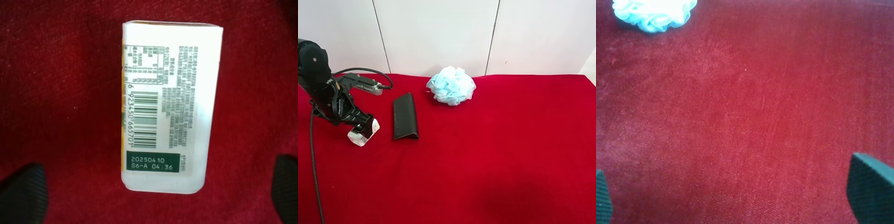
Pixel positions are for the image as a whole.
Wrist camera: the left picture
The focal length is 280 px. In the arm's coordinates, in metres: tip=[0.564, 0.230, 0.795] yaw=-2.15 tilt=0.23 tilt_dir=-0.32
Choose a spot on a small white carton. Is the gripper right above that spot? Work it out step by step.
Small white carton: pixel (167, 112)
Going straight down, the gripper lands at: (159, 169)
Error right in the picture ≈ 0.005 m
Error up in the picture ≈ 0.027 m
Picture right, in the arm's axes = (cos(yaw), sin(yaw)) = (cos(-2.15), sin(-2.15)) = (-0.547, -0.837)
Picture up, in the arm's axes = (-sin(yaw), cos(yaw)) = (0.837, -0.547)
Move = error right · picture right + error up · picture up = 0.005 · (-0.547, -0.837) + 0.027 · (0.837, -0.547) = (0.020, -0.019) m
Target = tip + move = (0.564, 0.230) + (0.020, -0.019) = (0.584, 0.211) m
Distance to move = √(0.020² + (-0.019)²) = 0.028 m
Lined up (within 0.02 m)? 0.028 ≥ 0.02, so no
